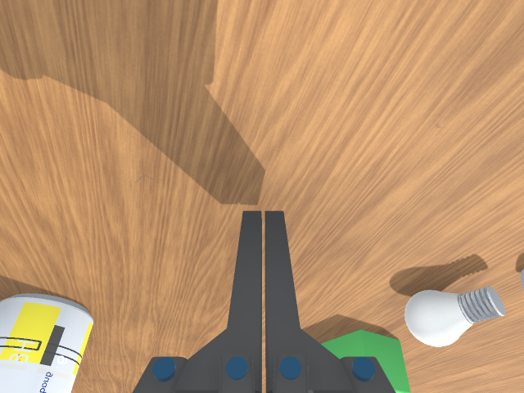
If the hand keeps moving straight where it points, how far until the fingertips are level with the bulb?
Answer:
0.006 m
Distance, please: fingertips to the point at (116, 151).
Answer:
0.055 m
My fingers vs the bulb: how far apart, left to right?
Answer:
right 0.087 m
what's the side-to-side gap from the fingers to the point at (479, 198)
Answer:
right 0.076 m
Is the point at (2, 216) left or right of the robot hand?
Answer:
left
